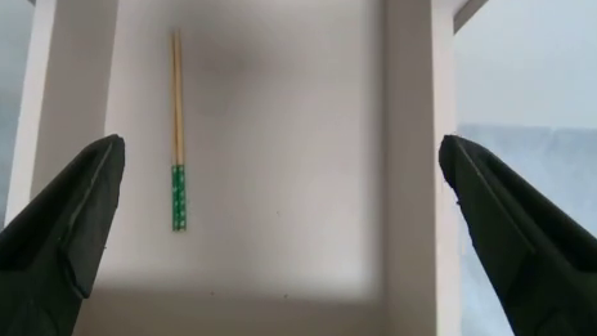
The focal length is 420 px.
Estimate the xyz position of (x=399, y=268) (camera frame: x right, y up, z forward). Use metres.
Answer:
(0.096, -0.097, 0.420)

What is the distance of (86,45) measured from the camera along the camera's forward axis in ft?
1.371

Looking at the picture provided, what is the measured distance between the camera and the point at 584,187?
33.72 inches

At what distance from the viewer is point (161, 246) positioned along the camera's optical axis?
453mm

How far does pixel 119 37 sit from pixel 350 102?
0.930 feet

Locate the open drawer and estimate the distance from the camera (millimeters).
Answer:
(76, 67), 403 millimeters

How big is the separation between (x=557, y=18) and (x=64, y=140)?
454mm

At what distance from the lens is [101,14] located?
0.437 meters

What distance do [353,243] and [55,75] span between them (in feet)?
1.134

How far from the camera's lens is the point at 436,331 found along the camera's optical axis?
33.0cm

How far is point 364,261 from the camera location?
462 millimetres

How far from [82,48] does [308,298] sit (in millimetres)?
355

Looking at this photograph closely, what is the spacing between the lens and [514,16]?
14.17 inches

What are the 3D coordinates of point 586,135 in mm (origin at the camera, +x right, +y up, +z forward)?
(547, 63, 860)

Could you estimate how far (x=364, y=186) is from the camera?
1.542ft
